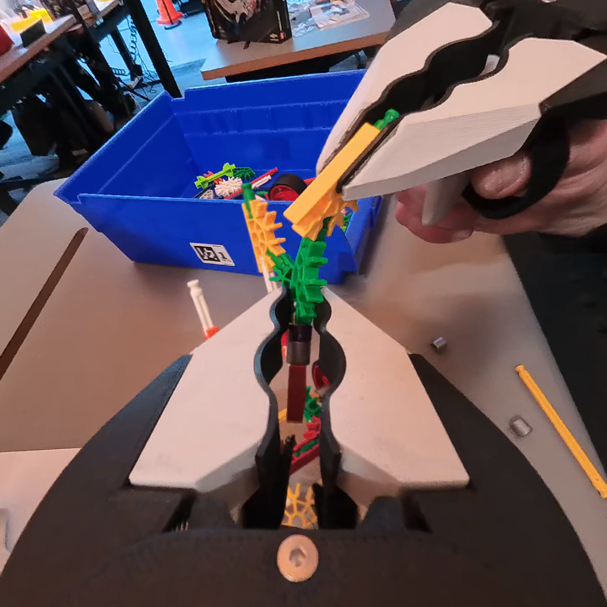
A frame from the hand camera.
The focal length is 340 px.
the spot at 266,471 or the white rod near 199,305 nearer camera - the spot at 266,471
camera-nearest of the long yellow stick near 560,429 and the spot at 543,338 - the long yellow stick near 560,429
the desk near 73,336 camera distance - 35.2 cm
the yellow rod near 334,175 z-depth - 10.5 cm
